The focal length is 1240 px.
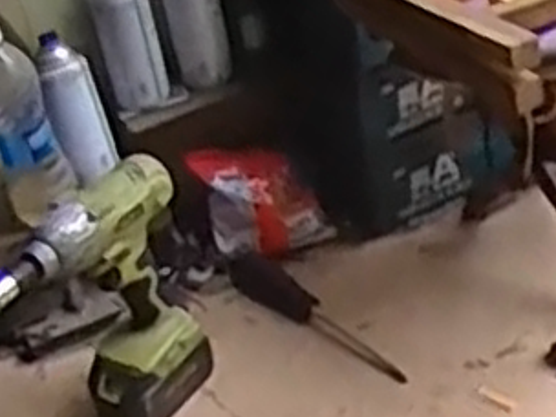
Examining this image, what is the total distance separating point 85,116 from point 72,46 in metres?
0.079

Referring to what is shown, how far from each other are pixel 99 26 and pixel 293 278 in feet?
1.122

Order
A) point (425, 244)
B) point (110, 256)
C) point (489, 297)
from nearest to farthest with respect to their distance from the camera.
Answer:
point (110, 256) < point (489, 297) < point (425, 244)

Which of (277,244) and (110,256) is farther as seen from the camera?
(277,244)

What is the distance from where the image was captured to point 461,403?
1159 millimetres

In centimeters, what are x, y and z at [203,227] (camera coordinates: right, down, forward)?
(-8.4, 2.2, 141.0)

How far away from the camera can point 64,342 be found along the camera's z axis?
1.332 meters

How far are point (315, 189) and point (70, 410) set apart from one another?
0.370m

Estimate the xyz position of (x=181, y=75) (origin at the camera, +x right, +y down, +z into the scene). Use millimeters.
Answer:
(-110, -152, 1420)

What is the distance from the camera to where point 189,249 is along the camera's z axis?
4.628ft

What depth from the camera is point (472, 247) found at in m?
1.372

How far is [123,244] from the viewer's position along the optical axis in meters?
1.132

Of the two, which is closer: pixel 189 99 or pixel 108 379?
pixel 108 379

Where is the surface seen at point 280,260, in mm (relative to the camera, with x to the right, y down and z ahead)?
(3, 58, 1390)

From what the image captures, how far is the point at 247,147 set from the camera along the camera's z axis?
145.4cm

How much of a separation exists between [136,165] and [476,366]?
1.228 ft

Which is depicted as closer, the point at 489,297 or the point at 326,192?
the point at 489,297

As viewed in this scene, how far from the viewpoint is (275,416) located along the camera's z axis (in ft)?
3.869

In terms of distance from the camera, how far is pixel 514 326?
1223mm

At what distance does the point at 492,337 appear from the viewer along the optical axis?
3.990ft

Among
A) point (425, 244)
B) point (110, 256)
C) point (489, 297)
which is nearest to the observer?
point (110, 256)

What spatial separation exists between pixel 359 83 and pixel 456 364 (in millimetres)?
334

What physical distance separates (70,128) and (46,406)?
297 mm
